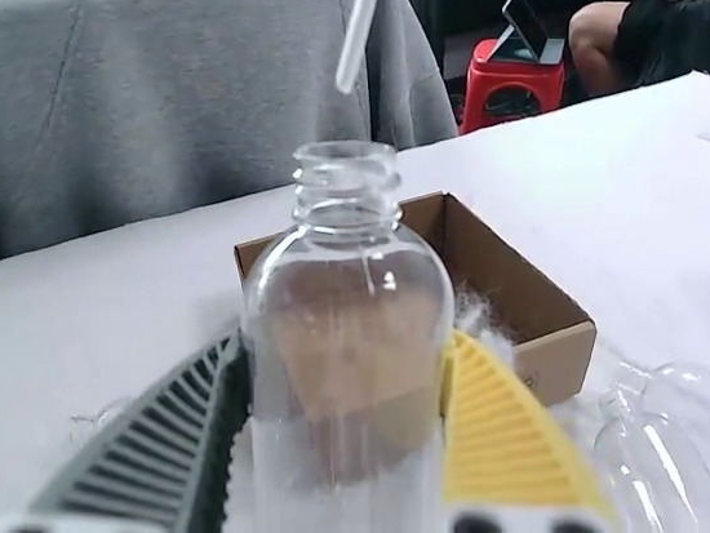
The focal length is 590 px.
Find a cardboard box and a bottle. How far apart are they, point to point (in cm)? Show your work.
Cardboard box: pixel (513, 284), depth ≈ 31.9 cm
Bottle: pixel (665, 491), depth ≈ 26.5 cm
Difference across the image ≈ 10.1 cm
Depth difference = 31.9 − 26.5 = 5.4 cm
Straight-line distance = √(difference across the image² + depth difference²) = √(10.1² + 5.4²) = 11.5 cm
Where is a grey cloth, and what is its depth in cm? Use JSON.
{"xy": [71, 112], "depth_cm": 47.1}
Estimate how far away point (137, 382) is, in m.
0.350
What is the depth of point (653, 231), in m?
0.425
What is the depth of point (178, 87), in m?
0.487
